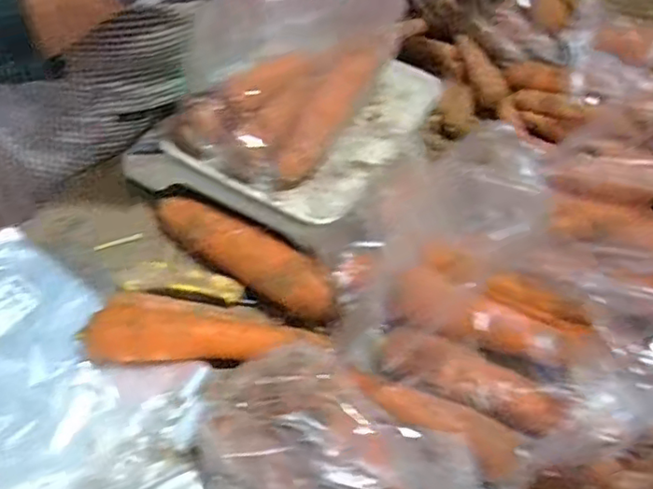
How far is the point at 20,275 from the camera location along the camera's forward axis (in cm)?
61.3

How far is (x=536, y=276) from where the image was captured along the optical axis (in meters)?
0.559

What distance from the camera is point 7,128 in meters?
0.704

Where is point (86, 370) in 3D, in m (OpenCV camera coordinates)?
(-0.224, 0.118, 0.563)

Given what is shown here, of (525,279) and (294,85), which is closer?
(525,279)

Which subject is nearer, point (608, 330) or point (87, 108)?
point (608, 330)

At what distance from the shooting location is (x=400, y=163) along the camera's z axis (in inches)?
26.31

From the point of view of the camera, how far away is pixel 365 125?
0.746 m

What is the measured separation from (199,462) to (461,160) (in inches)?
16.31

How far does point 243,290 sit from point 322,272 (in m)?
0.085

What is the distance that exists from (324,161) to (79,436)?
1.180 ft

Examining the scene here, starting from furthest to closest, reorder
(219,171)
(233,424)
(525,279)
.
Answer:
(219,171), (525,279), (233,424)

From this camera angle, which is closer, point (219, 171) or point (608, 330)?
point (608, 330)

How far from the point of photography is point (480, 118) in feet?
3.013

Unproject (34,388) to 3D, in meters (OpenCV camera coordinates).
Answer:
(-0.271, 0.134, 0.551)

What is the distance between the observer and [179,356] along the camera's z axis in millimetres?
567

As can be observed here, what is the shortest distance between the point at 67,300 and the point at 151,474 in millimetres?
205

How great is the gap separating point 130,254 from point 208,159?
142 millimetres

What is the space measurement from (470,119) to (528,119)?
71 mm

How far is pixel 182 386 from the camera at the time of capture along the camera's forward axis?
54.8cm

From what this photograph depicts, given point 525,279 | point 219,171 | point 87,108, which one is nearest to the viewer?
point 525,279

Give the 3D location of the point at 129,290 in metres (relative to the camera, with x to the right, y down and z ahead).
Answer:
(-0.198, 0.046, 0.616)

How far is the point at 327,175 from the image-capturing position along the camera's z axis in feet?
2.163
